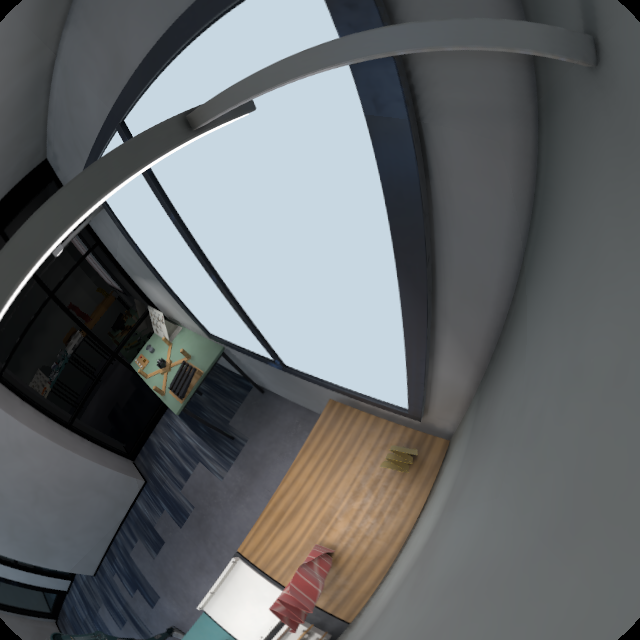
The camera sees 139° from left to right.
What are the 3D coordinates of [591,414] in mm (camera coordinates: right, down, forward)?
(130, 45, 72)

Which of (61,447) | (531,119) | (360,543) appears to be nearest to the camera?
(531,119)

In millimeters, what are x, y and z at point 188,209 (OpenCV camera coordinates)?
(-396, -333, 678)

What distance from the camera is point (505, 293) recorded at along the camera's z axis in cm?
40.9

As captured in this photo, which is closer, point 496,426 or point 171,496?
point 496,426

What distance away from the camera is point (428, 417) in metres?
1.054

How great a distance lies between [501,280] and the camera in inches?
15.56

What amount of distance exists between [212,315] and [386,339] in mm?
1039

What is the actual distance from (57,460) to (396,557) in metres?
2.684

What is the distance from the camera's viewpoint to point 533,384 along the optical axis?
0.182m

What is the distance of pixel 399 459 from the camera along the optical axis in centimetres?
84.8

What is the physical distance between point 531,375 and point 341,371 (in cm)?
88.2

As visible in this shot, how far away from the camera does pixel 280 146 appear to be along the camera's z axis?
0.388 metres

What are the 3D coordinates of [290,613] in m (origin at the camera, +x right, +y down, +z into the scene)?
(-0.083, 0.824, 0.402)

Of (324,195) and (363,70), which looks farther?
(324,195)

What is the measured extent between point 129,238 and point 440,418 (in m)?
1.794

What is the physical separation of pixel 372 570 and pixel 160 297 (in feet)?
7.619

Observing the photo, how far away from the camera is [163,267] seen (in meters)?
1.217

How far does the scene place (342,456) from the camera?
1.139 m

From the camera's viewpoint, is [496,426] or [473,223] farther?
[473,223]

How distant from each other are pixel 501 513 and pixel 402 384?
29.96 inches

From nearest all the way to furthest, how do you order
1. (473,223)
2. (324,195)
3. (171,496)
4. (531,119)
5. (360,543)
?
(531,119)
(473,223)
(324,195)
(360,543)
(171,496)

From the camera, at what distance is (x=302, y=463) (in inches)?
46.02
